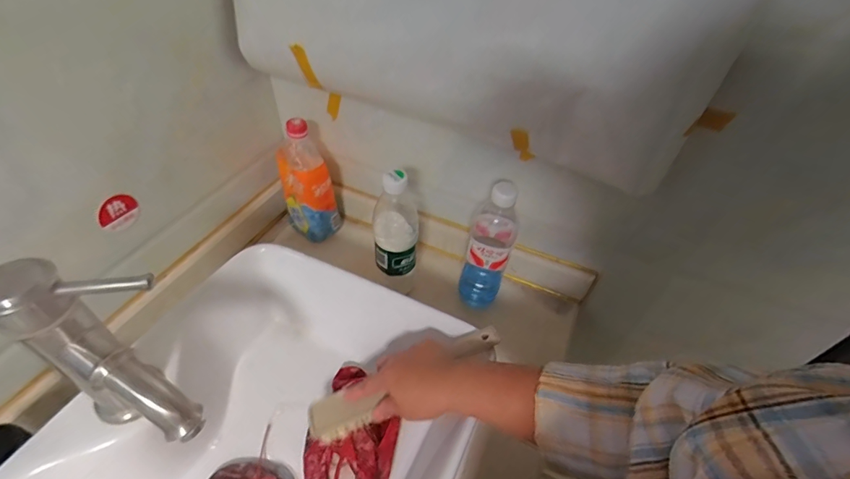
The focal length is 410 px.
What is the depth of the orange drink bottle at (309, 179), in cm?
67.3
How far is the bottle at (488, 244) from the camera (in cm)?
59.7
